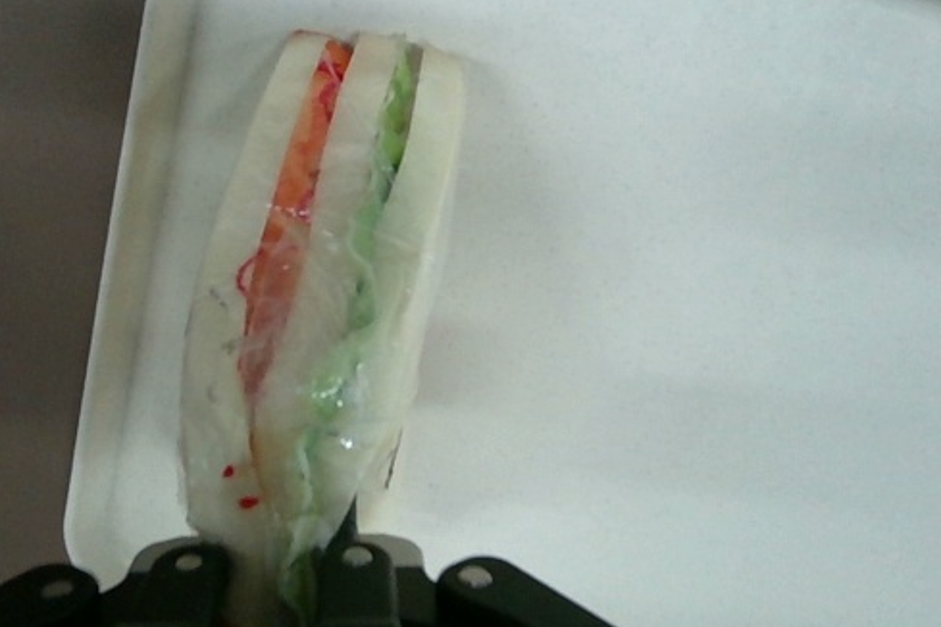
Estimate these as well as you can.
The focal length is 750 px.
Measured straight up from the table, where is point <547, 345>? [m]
Measured up from the table, point <547, 345> is at 0.000 m.

